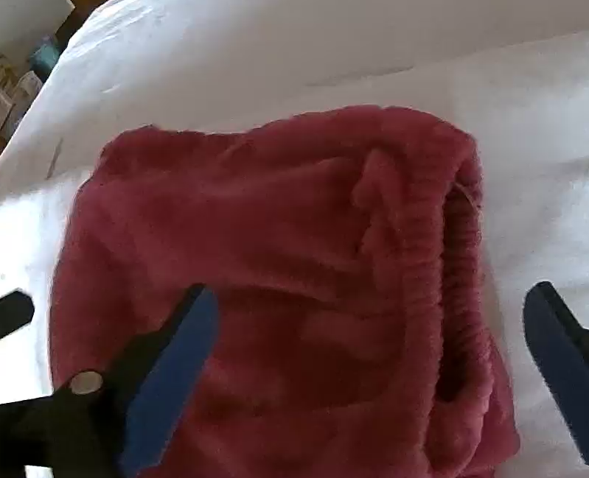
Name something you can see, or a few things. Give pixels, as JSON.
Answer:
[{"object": "folded pants", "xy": [284, 314]}]

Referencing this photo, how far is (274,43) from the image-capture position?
2.175 ft

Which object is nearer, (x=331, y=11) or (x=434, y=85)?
(x=434, y=85)

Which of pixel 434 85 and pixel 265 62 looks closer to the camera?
pixel 434 85

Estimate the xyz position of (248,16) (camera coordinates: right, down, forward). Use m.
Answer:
(-0.094, -0.397, 0.756)

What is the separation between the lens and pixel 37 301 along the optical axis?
0.521 meters

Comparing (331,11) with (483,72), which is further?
(331,11)

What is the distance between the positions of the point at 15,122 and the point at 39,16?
4.392ft

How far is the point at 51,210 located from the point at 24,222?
0.067 metres

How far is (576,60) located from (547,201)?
0.152 m

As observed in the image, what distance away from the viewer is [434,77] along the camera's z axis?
41.2 cm

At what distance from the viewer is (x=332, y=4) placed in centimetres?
65.5

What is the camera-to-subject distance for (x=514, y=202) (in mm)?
334

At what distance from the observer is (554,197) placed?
0.320m

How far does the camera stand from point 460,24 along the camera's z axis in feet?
1.667

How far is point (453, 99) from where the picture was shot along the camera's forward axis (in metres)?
0.386

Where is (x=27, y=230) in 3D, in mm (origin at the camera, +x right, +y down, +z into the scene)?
(-391, 2, 584)

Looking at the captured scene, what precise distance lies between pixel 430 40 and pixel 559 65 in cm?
20.4
